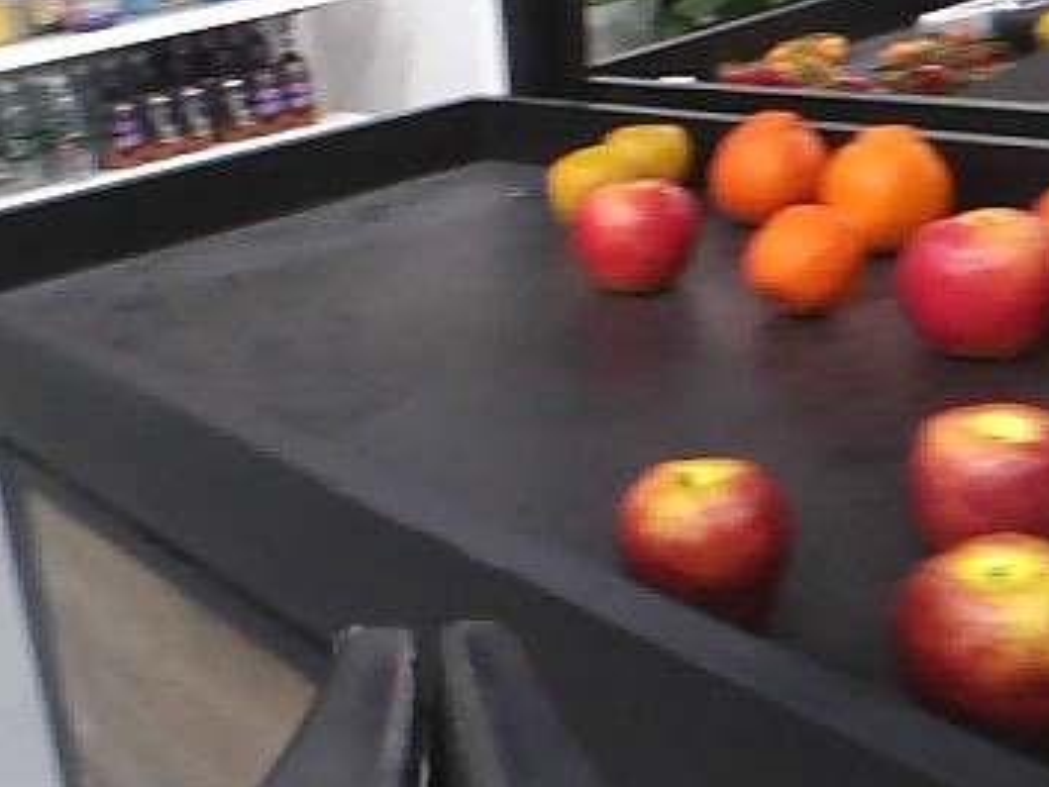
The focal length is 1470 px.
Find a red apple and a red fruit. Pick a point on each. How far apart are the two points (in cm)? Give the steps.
Red apple: at (708, 518), depth ~ 61.8 cm
Red fruit: at (999, 467), depth ~ 64.4 cm
Gap in the image plane ~ 13.3 cm
Depth gap = 64.4 - 61.8 = 2.6 cm
Straight-line distance = sqrt(gap in the image plane**2 + depth gap**2) = sqrt(13.3**2 + 2.6**2) = 13.6 cm
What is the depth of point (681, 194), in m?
1.134
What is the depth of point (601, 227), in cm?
111.2
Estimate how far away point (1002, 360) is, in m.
0.923
